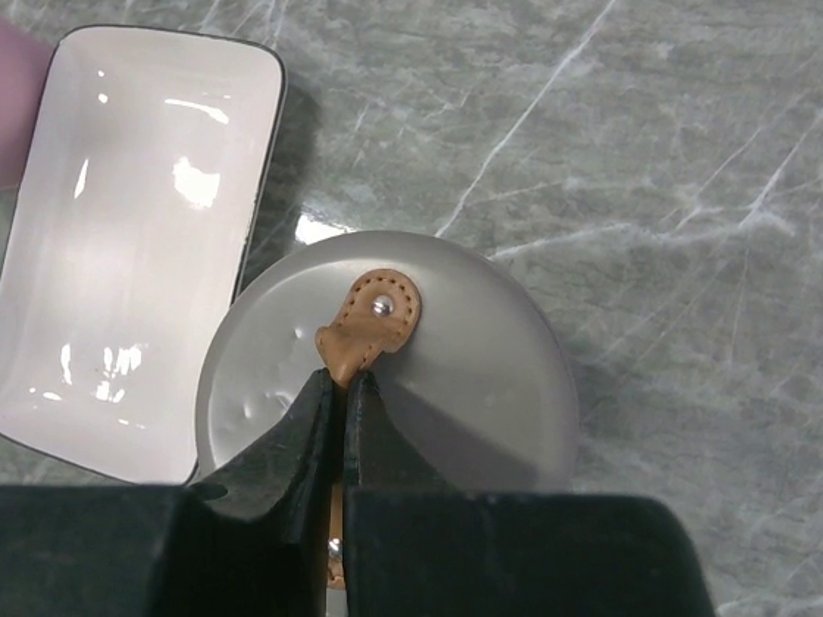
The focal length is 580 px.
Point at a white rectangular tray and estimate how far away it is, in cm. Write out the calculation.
Location: (133, 243)
Opposite edges: (75, 462), (178, 32)
Size in pixels = √((178 - 75)² + (462 - 32)²) = 442 px
Physical size ≈ 25.1 cm
Distance = focal length · physical size / size in pixels = 580 · 25.1 / 442 = 32.9 cm
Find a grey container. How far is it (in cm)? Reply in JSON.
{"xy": [471, 388], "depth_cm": 14.4}
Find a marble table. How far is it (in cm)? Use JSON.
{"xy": [648, 140], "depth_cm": 28.9}
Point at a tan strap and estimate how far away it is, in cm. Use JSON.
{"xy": [369, 329], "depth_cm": 14.2}
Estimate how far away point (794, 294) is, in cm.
27.0
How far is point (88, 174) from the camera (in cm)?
34.3
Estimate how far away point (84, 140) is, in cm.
34.2
